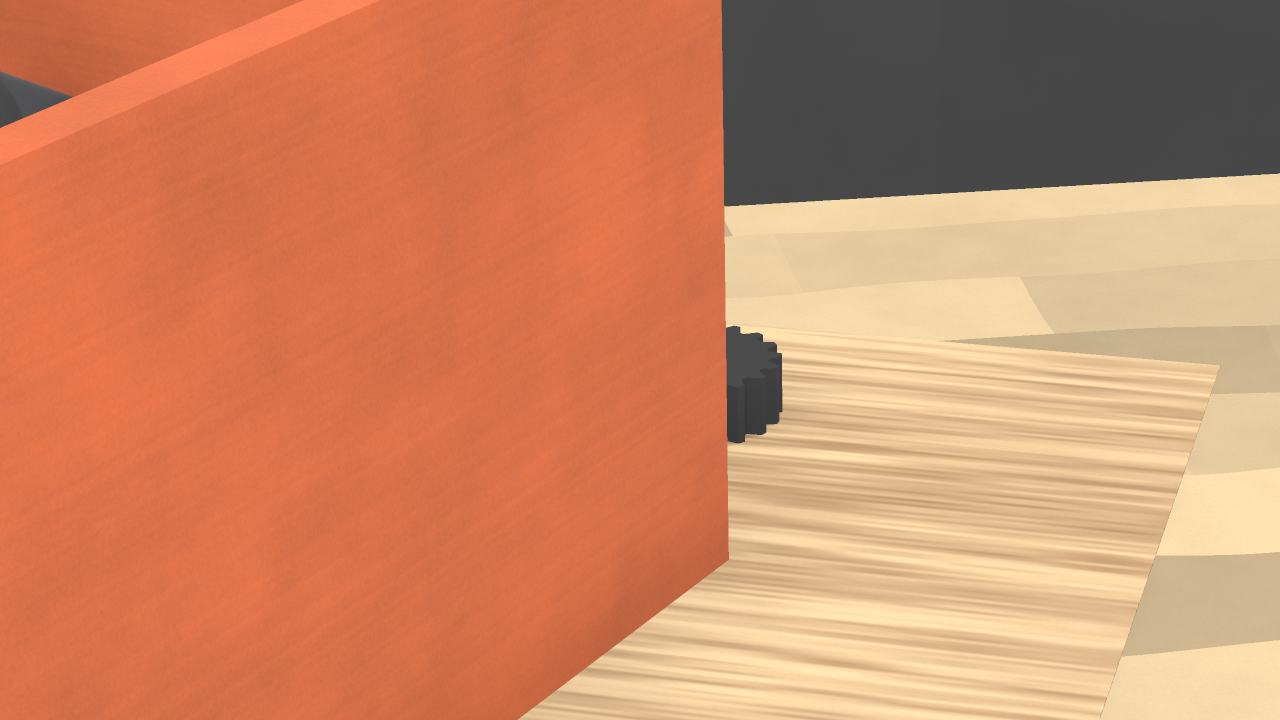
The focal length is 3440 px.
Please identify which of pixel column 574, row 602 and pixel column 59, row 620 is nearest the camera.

pixel column 59, row 620

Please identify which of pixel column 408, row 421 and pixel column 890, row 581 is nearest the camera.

pixel column 408, row 421

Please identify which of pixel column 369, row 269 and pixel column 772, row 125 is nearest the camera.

pixel column 369, row 269

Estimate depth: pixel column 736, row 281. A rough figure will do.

98 cm

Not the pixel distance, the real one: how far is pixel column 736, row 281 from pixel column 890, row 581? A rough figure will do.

20 cm

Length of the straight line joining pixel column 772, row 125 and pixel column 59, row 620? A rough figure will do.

78 cm

